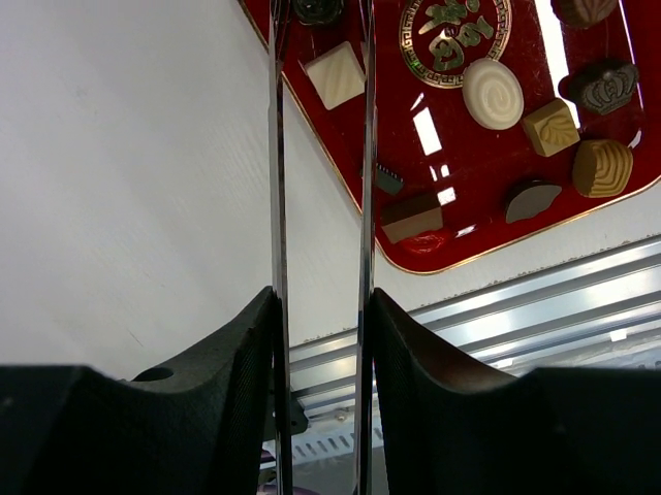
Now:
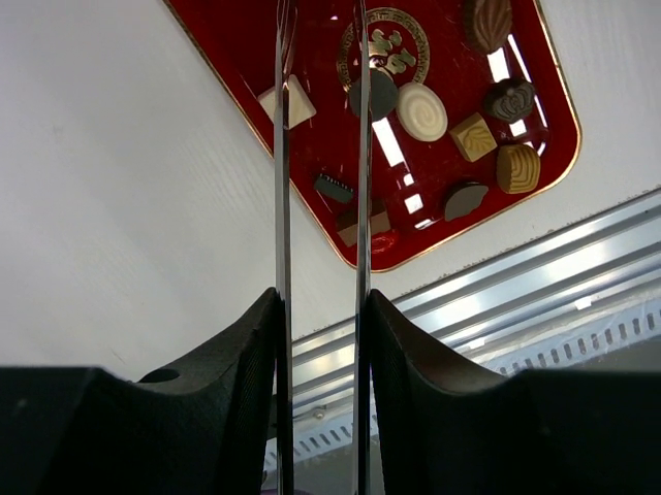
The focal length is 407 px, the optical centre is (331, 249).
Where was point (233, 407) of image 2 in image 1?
on the gripper
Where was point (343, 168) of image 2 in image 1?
[394, 154]
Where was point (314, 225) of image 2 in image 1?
[355, 216]
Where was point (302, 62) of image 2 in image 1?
[360, 26]
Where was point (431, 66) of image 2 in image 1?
[510, 39]
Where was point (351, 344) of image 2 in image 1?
hidden
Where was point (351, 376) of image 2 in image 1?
hidden
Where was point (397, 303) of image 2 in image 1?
[438, 308]
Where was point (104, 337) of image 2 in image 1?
[122, 317]
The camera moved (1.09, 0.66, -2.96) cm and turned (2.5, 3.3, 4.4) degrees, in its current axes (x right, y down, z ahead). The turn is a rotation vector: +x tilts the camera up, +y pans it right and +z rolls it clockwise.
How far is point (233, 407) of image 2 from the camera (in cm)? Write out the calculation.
In image 1: it moves with the camera, so can't triangulate
Depth ≈ 6.6 cm
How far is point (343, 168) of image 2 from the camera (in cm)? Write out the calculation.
In image 1: (394, 154)
Lens distortion: small
Without the rotation = (394, 154) rotated by (-2.5, -3.3, -4.4) degrees = (363, 170)
Disparity in x = 363 - 343 = 20 px
Pixels from centre = 363 - 331 = 32 px
Depth = (focal length × move right - pixels from centre × move ahead) / disparity = (407 × 1.09 - 32 × (-2.96)) / 20 = (443.63 - (-94.72)) / 20 = 538.35 / 20 = 26.9 cm
